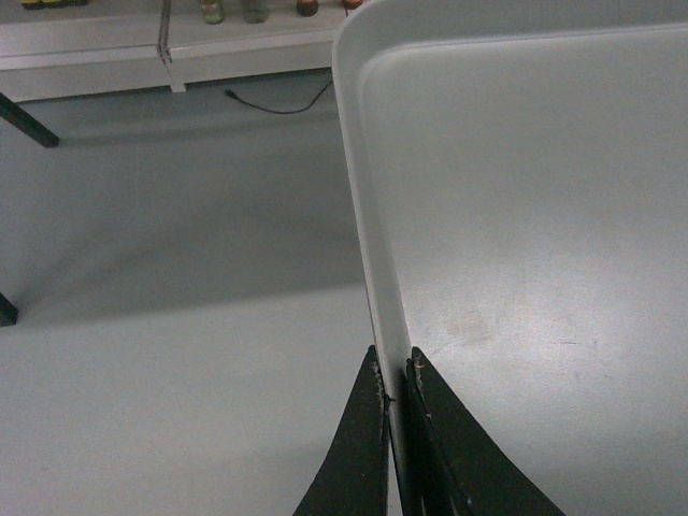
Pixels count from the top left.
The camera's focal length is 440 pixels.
Q1. The spot at x=300, y=16 or the spot at x=621, y=76, farther from camera?
A1. the spot at x=300, y=16

Q2. The spot at x=489, y=40 or the spot at x=603, y=195, farther from camera?
A2. the spot at x=489, y=40

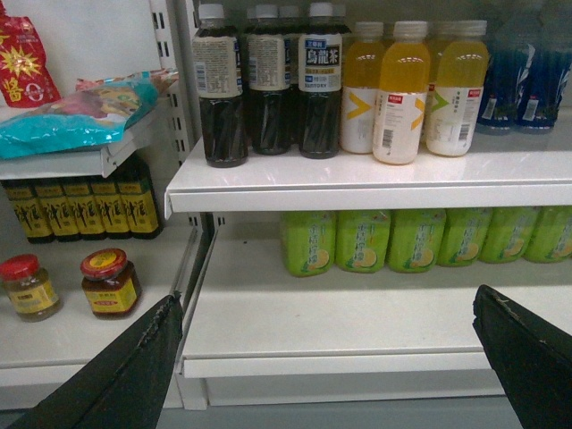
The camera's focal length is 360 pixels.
Q3. The spot at x=93, y=277 or the spot at x=103, y=36, farther from camera?
A3. the spot at x=103, y=36

Q4. The spot at x=276, y=20 or the spot at x=134, y=18, farther from camera?
A4. the spot at x=134, y=18

